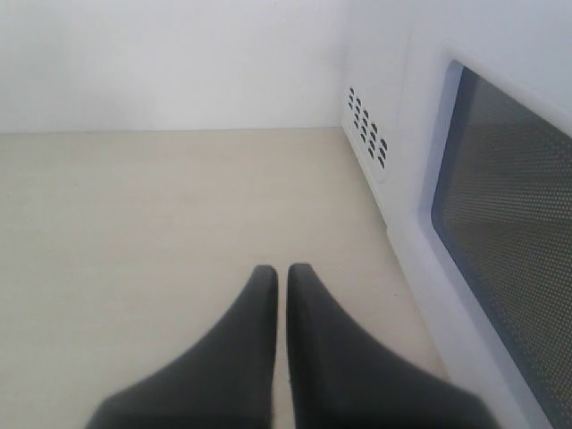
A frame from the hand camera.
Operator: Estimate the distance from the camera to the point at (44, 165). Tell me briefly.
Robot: Around 0.577 m.
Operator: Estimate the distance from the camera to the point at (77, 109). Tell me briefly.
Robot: Around 0.633 m.
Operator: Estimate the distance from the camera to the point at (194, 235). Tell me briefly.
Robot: Around 0.451 m.
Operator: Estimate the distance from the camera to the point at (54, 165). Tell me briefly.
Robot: Around 0.577 m.
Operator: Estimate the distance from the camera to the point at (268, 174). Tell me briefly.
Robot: Around 0.560 m.
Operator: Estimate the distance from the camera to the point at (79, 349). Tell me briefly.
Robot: Around 0.332 m.
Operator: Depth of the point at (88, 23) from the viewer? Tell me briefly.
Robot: Maybe 0.565 m.
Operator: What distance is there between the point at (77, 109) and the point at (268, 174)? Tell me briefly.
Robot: 0.300 m or so.
